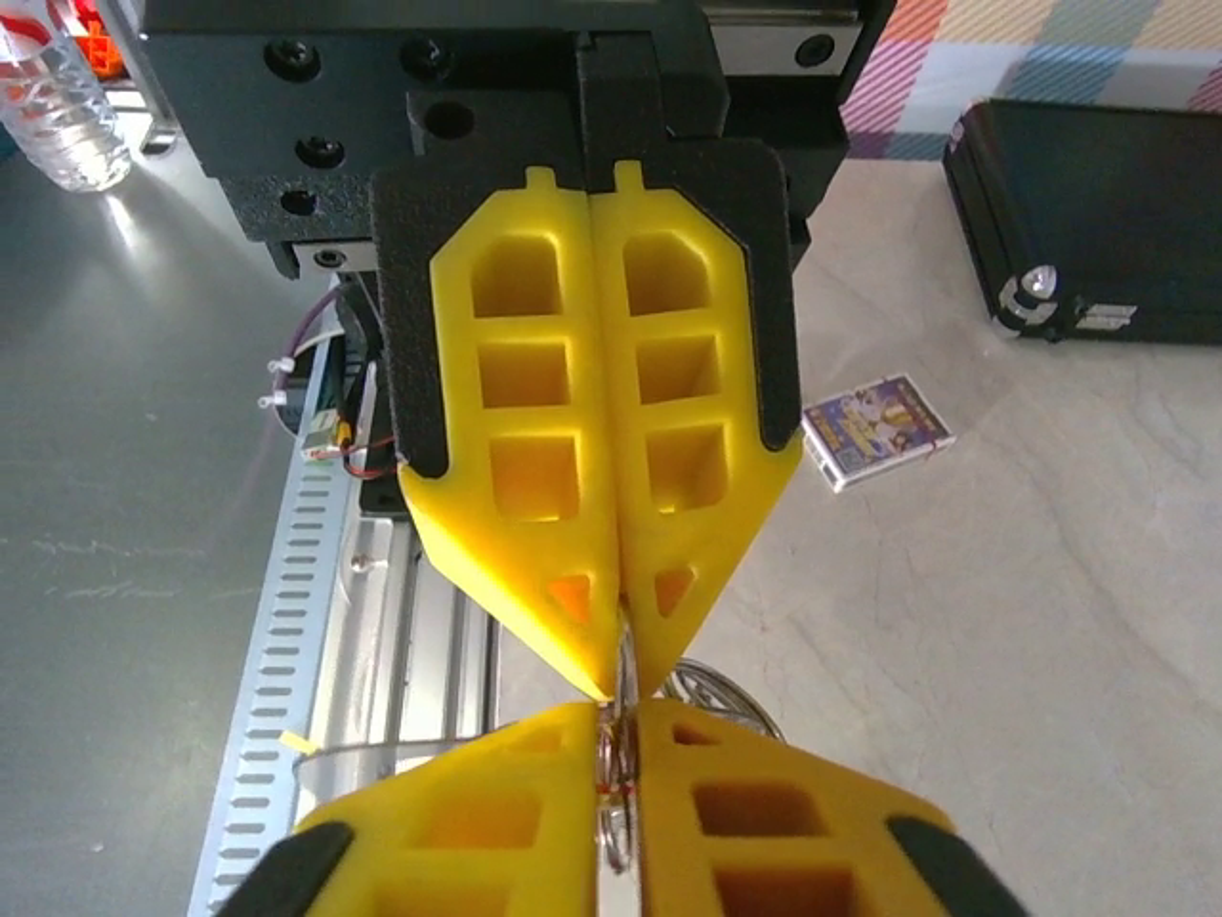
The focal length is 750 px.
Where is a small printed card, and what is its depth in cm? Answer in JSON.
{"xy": [877, 430], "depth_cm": 48.5}
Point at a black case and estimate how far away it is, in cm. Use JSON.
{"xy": [1098, 191], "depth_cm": 54.5}
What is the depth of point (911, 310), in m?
0.56
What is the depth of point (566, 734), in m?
0.08
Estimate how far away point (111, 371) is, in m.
0.50
